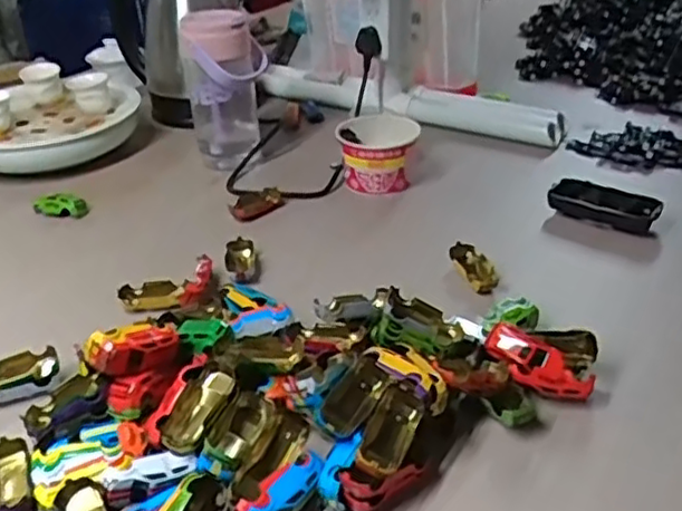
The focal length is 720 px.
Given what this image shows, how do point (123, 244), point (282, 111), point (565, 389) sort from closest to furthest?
1. point (565, 389)
2. point (123, 244)
3. point (282, 111)

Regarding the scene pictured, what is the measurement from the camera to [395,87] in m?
0.980

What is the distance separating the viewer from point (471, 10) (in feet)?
3.359

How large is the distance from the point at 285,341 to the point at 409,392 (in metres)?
0.127

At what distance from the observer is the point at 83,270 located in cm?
72.3

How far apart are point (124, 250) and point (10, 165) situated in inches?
10.09

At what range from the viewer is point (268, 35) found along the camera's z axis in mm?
1330

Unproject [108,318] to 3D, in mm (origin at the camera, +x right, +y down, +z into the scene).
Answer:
(-203, 55, 636)

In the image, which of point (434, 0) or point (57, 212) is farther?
point (434, 0)

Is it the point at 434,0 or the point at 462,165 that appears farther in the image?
the point at 434,0

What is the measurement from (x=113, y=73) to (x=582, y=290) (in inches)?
30.12

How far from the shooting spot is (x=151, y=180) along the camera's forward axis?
851 millimetres

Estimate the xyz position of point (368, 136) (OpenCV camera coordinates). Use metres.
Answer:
(0.033, -0.139, 0.847)

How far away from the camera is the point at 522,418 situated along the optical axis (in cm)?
49.6

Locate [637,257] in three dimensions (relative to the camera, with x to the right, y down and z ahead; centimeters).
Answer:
(28.6, 0.2, 69.4)

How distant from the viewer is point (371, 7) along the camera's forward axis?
3.053ft

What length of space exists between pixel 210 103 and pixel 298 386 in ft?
1.596

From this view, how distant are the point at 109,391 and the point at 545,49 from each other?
763 millimetres

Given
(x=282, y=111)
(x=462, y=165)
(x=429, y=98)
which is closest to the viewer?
(x=462, y=165)

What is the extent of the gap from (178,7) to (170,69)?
3.36 inches

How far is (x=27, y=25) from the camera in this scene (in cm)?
210.4

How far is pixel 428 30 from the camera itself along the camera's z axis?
3.321 feet
